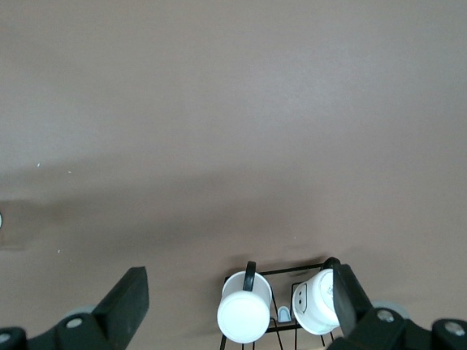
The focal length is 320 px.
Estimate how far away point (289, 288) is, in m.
0.66
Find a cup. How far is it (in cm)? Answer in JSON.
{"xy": [244, 308], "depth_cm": 50.4}
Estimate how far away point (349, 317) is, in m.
0.12
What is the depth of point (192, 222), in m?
0.65
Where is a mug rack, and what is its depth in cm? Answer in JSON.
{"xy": [277, 329], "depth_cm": 62.3}
